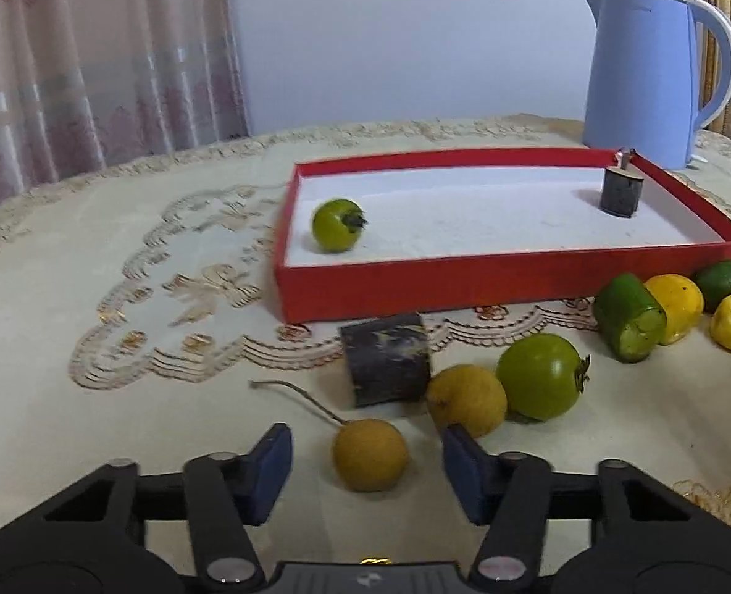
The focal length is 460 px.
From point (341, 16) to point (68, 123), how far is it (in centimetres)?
74.1

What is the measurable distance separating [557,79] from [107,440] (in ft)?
4.13

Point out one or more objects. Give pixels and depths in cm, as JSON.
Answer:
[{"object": "small tan fruit", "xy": [369, 454], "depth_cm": 14.4}, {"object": "red box", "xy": [494, 283], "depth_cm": 23.3}]

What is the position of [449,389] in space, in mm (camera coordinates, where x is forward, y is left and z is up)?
(165, -31, -34)

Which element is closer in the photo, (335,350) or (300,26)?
(335,350)

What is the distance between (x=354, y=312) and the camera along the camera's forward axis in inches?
9.43

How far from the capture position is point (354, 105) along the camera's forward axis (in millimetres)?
1217

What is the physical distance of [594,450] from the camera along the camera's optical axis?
15.9cm

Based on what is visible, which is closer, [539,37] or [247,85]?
[539,37]

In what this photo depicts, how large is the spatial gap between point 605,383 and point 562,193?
23.2 centimetres

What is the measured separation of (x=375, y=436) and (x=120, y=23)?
1103 mm

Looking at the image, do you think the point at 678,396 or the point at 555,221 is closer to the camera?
the point at 678,396

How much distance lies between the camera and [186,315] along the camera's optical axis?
25.5 cm

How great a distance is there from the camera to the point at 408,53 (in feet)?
3.63

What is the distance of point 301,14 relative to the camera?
1.09 metres

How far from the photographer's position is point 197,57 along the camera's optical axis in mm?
1114

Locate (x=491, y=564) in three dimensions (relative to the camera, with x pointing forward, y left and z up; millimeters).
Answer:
(59, -19, -40)

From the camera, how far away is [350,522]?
14.3 cm
